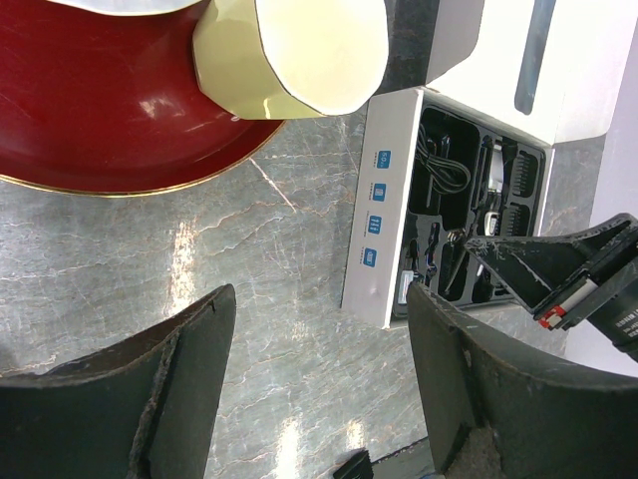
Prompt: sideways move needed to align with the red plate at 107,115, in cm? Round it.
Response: 13 cm left

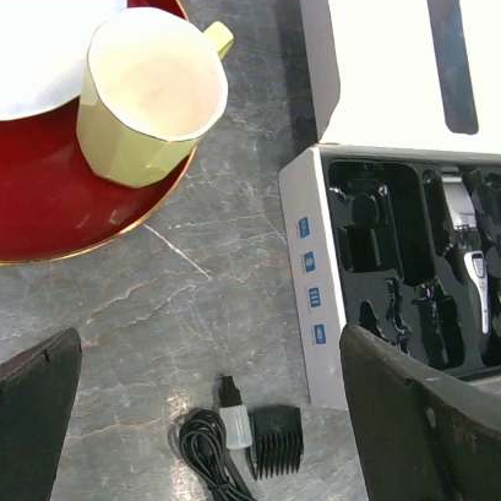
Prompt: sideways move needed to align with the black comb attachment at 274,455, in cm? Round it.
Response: 5 cm right

